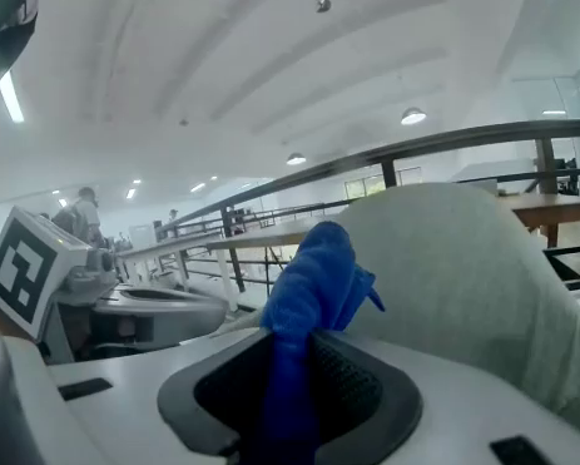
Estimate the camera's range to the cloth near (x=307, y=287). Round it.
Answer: 0.1 metres
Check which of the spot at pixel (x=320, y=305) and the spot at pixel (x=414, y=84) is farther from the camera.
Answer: the spot at pixel (x=414, y=84)
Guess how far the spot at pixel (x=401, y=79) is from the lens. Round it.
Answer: 3.2 metres
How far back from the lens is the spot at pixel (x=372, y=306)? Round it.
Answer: 0.3 metres
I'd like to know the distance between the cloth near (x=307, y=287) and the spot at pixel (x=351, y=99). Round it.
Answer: 5.3 metres
